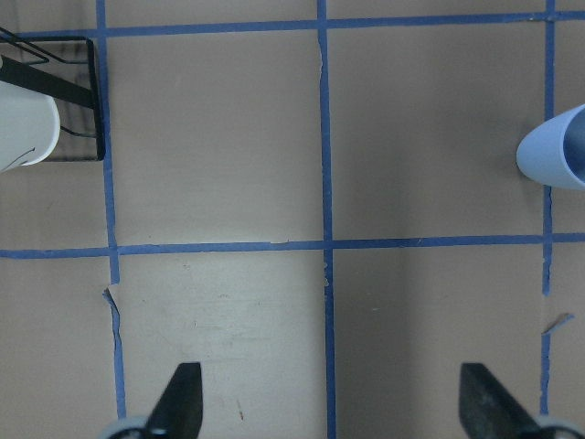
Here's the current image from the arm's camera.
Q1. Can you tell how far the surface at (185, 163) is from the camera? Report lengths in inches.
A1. 18 inches

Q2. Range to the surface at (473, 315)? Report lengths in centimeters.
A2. 47 centimeters

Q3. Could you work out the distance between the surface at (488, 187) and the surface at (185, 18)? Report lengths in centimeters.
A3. 38 centimeters

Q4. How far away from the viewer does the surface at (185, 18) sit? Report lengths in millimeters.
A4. 457 millimeters

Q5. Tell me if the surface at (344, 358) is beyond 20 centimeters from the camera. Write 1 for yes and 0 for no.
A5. 1

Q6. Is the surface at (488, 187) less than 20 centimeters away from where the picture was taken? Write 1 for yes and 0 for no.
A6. 0

